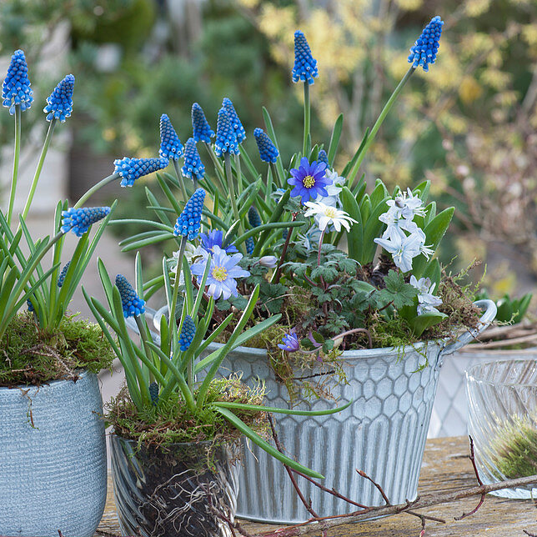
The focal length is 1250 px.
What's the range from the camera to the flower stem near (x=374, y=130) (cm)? 79.7
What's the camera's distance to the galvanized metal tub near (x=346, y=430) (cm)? 79.0
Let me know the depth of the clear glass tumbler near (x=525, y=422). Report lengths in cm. 83.4
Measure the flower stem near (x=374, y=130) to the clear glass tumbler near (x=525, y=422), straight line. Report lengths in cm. 22.2
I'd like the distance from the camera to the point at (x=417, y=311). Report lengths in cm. 79.5
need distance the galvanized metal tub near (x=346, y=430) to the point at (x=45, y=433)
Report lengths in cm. 19.9
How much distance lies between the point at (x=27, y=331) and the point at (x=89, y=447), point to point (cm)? 7.9
